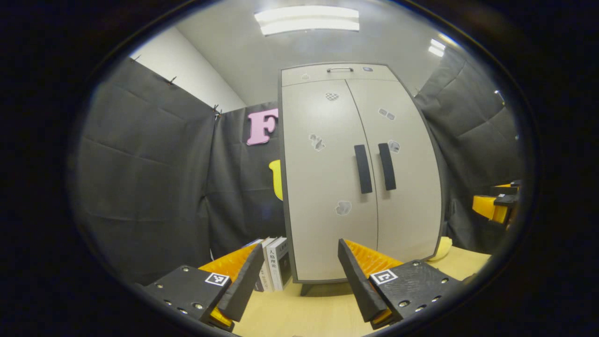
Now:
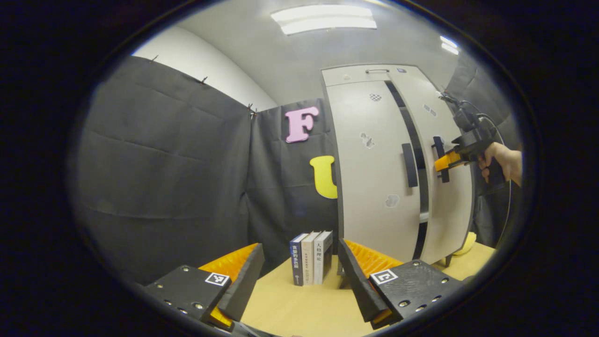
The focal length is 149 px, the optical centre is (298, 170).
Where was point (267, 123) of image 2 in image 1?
[230, 125]
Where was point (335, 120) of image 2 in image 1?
[285, 122]
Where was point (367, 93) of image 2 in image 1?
[324, 92]
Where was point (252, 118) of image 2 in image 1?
[216, 120]
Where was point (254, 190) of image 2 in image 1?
[214, 193]
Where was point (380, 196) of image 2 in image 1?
[329, 203]
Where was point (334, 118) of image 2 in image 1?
[284, 119]
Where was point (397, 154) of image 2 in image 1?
[349, 157]
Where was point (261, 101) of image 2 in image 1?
[229, 102]
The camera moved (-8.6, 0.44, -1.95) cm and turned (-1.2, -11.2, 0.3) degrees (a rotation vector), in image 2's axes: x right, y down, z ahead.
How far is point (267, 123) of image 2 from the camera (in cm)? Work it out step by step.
Same point in image 1: (230, 125)
Lens distortion: too large to triangulate
Estimated depth: about 125.1 cm
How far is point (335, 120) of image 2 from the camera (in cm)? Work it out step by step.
Same point in image 1: (285, 122)
Lens distortion: too large to triangulate
Estimated depth: about 50.7 cm
